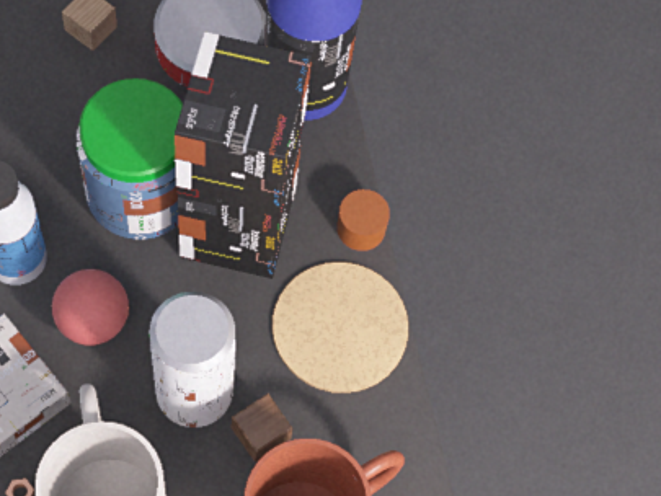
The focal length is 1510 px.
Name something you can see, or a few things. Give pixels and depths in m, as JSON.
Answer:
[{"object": "ball", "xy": [90, 307], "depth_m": 1.026}, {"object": "cube", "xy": [90, 18], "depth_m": 1.136}]

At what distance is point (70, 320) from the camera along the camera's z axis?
1029mm

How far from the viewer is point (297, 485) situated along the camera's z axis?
3.406 ft

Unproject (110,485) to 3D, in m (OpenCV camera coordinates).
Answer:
(-0.149, 0.161, 1.029)

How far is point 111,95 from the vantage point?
40.27 inches

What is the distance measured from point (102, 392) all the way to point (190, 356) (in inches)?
5.87

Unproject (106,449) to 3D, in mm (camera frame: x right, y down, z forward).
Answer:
(-149, 134, 1011)

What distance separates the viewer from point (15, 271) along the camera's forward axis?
105.9 centimetres

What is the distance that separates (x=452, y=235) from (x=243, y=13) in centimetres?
79.4

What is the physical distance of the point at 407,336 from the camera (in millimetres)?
1085

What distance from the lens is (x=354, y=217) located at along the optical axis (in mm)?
1089

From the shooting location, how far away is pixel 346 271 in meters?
1.100

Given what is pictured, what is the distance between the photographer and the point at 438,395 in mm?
1806
